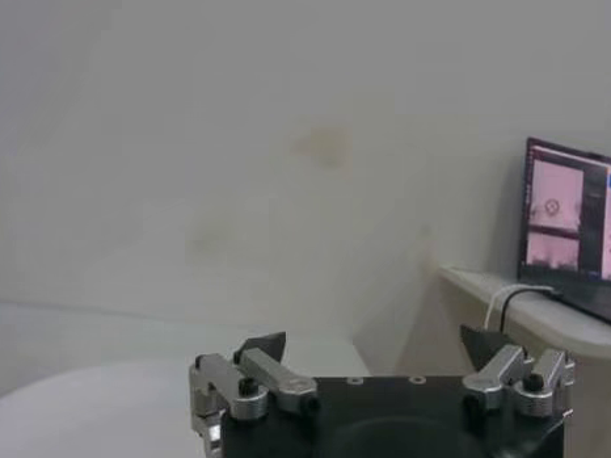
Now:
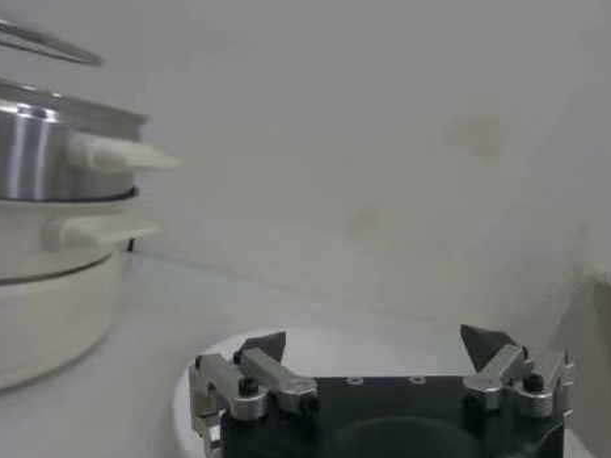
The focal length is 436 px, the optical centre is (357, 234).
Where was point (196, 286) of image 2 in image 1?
[14, 326]
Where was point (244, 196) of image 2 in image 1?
[73, 222]
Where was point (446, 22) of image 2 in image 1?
[276, 37]
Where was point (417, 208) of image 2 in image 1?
[265, 221]
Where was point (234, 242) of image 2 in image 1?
[66, 272]
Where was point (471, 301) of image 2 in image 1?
[328, 307]
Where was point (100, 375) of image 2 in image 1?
out of view
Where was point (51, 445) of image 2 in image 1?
out of view
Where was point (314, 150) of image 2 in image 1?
[148, 169]
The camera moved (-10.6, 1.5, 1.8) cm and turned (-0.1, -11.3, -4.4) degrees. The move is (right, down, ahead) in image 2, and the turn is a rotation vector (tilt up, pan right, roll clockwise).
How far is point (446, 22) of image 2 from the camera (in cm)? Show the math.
In image 1: (276, 37)
Lens distortion: small
With the camera's turn undone = (276, 37) rotated by (0.1, 11.3, 4.4) degrees = (378, 36)
Parallax in x = 378 - 446 = -68 px
Pixels from centre = 378 - 357 = 21 px
Depth = (focal length * move right - pixels from centre * move ahead) / parallax = (436 * (-10.6) - 21 * 1.8) / (-68) = (-4621.6 - 37.8) / (-68) = -4659.4 / (-68) = 68.5 cm
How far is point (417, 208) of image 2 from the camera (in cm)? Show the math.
In image 1: (265, 221)
Lens distortion: small
With the camera's turn undone = (265, 221) rotated by (0.1, 11.3, 4.4) degrees = (353, 217)
Parallax in x = 353 - 417 = -64 px
Pixels from centre = 353 - 357 = -4 px
Depth = (focal length * move right - pixels from centre * move ahead) / parallax = (436 * (-10.6) - (-4) * 1.8) / (-64) = (-4621.6 - (-7.2)) / (-64) = -4614.4 / (-64) = 72.1 cm
